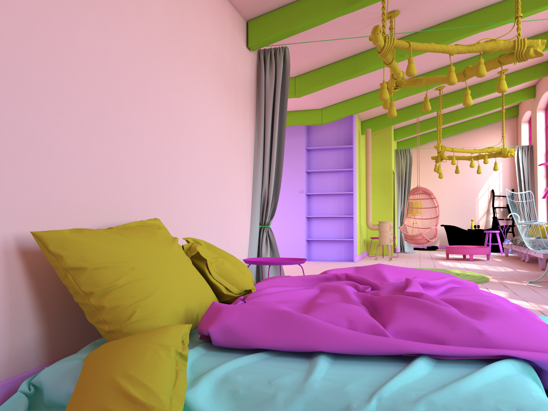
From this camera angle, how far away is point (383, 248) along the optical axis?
420 inches

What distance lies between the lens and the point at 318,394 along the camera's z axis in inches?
66.4

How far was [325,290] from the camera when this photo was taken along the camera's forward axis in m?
2.69

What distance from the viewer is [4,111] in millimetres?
2075

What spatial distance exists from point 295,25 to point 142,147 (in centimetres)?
255

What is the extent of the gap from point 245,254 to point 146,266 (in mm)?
2771

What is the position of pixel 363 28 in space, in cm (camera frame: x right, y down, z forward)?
(112, -228, 594)

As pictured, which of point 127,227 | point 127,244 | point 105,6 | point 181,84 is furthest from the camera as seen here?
point 181,84

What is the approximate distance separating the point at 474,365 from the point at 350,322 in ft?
1.68

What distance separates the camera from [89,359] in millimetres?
1824

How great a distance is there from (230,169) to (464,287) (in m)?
2.47

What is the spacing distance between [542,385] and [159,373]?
5.03 feet

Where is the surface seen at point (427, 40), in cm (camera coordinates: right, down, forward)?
(208, -231, 644)

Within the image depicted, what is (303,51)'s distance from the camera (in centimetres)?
617

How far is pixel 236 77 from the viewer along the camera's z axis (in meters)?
4.77

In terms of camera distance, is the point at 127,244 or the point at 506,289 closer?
the point at 127,244

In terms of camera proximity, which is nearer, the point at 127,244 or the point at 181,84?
the point at 127,244

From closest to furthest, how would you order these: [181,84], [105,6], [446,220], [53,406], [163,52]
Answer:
1. [53,406]
2. [105,6]
3. [163,52]
4. [181,84]
5. [446,220]

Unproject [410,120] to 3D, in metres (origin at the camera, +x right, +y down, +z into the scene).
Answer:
(3.41, -2.26, 11.89)

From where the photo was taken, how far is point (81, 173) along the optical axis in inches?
100

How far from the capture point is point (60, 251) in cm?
207

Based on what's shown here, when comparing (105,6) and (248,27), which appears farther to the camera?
(248,27)

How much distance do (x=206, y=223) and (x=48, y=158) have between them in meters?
1.84
